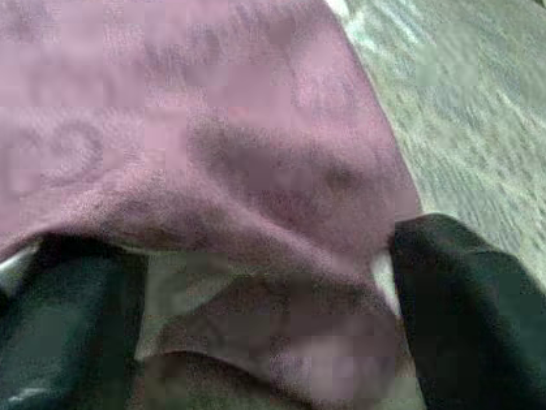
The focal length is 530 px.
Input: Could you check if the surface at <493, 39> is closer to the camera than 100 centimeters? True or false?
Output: true
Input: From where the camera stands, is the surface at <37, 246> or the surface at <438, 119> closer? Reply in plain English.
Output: The nearer one is the surface at <37, 246>.
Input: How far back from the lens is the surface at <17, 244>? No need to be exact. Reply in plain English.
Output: 7 centimeters or so.
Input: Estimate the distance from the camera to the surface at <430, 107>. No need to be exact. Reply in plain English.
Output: Around 43 centimeters.
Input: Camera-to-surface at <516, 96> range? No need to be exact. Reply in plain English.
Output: About 52 centimeters from the camera.
